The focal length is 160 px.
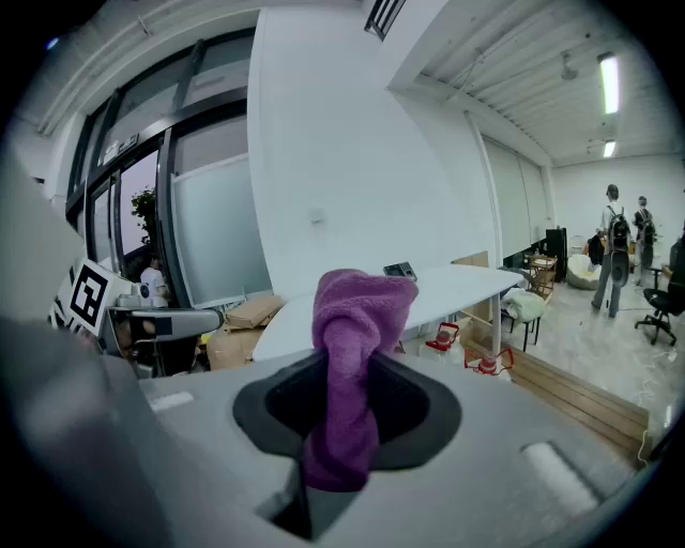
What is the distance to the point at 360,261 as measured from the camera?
1.124m

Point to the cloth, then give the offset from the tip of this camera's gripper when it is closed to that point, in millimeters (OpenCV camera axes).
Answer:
[354, 343], offset (13, -7, -9)

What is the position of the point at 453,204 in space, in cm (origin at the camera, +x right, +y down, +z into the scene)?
(99.7, -61.0, 127.0)

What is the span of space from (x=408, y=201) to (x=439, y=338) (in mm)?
986

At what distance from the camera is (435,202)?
1.218 meters

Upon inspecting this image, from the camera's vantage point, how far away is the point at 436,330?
0.822 meters

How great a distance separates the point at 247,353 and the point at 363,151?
148.2 cm

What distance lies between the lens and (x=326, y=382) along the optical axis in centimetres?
9.3

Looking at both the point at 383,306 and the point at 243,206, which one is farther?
the point at 243,206

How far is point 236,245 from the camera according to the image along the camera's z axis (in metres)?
1.228

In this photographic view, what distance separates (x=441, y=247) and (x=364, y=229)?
73.4 cm

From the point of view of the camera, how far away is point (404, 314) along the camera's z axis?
0.107m

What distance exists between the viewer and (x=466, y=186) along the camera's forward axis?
129.2cm

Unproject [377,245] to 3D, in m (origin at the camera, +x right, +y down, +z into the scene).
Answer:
(0.232, -0.183, 1.139)

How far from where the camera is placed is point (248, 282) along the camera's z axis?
1.282 metres

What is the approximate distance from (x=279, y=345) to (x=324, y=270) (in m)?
0.632

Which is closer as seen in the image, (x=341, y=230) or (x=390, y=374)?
(x=390, y=374)

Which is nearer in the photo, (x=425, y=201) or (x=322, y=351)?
(x=322, y=351)
